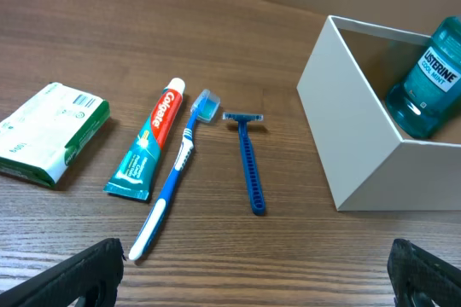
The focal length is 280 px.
Would a small rightward shift of the gripper, as seen by the wrist camera, take it away from or toward the toothpaste tube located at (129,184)?
Away from.
With the picture turned half a revolution, where would the toothpaste tube lie relative to the gripper, right or left?
Right.
